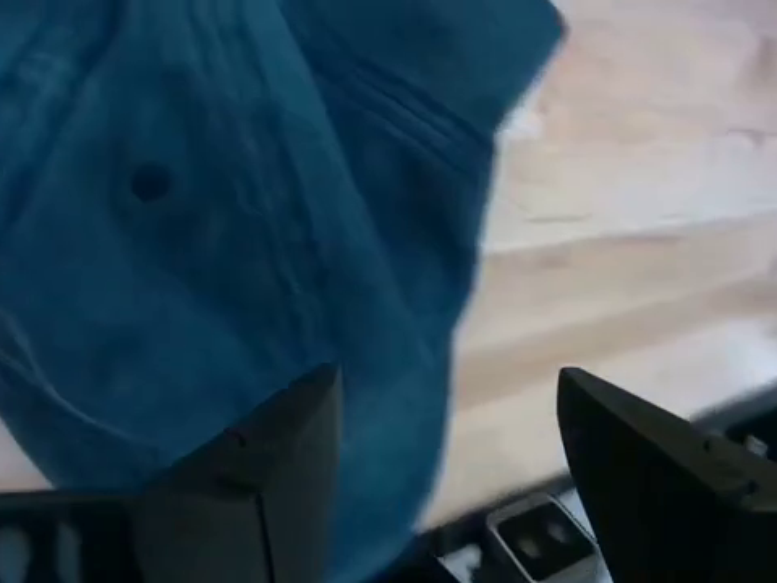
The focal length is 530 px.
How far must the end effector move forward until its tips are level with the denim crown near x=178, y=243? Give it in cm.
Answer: ~6.4 cm.
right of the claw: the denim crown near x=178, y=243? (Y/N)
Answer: N.
